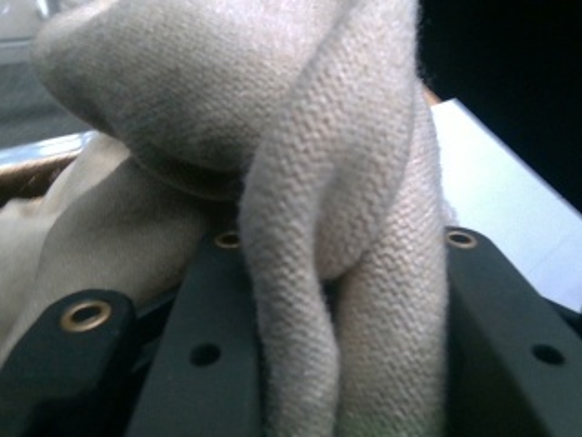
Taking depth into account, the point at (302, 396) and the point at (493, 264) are 4.5 centimetres apart.
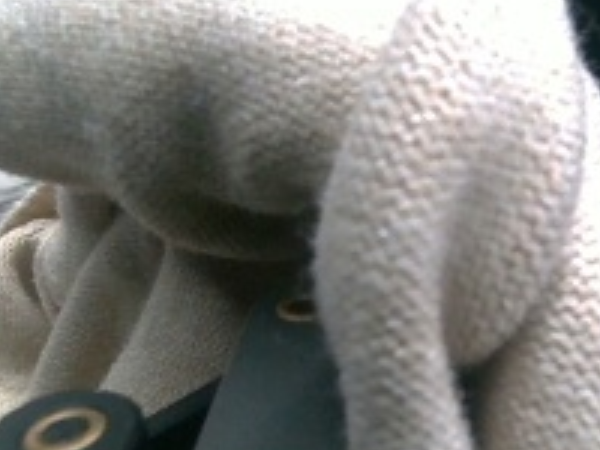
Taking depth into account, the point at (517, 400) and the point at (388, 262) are 2.0 centimetres apart.
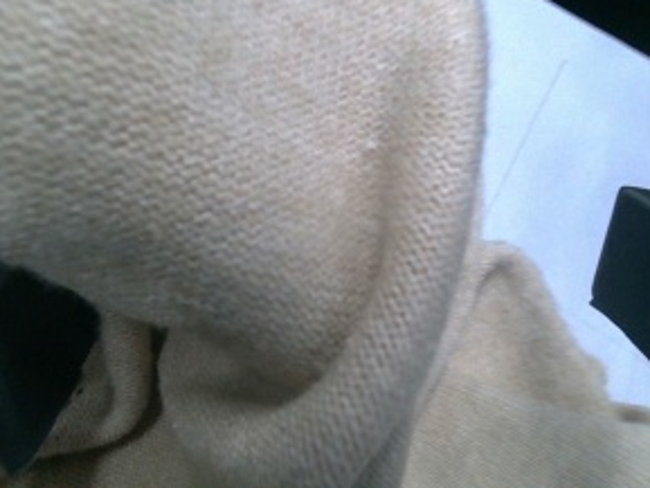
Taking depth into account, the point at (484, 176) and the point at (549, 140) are 6.1 centimetres apart.
